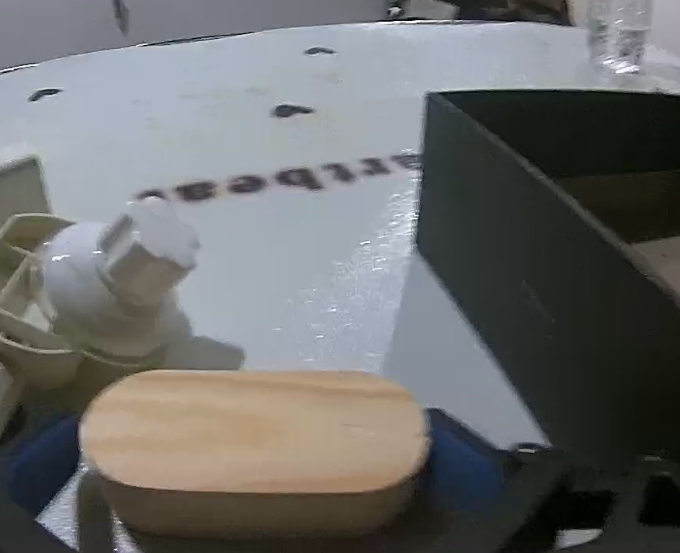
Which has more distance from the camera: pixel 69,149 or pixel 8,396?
Probably pixel 69,149.
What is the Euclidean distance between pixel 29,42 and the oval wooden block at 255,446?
approx 1132 mm
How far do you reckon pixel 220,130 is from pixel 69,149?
Around 98 mm.
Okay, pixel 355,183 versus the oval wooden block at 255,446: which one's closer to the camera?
The oval wooden block at 255,446 is nearer.
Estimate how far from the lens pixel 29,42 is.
Roughly 960 mm from the viewpoint.
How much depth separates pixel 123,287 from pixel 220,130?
by 192 mm
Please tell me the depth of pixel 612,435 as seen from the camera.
Maybe 138 mm.
